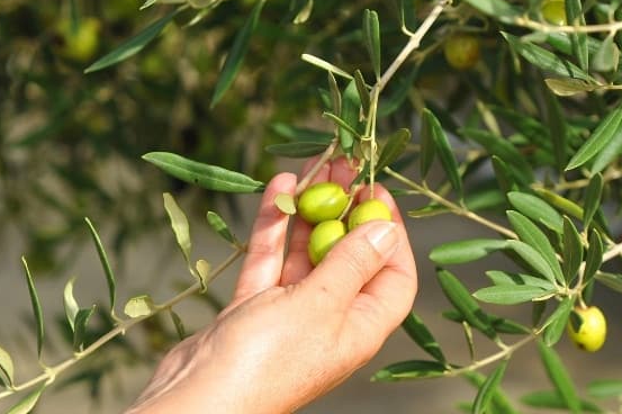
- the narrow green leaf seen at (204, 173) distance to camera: 81 cm
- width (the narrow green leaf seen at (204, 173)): 1 cm
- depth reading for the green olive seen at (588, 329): 84 cm
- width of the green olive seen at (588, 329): 2 cm
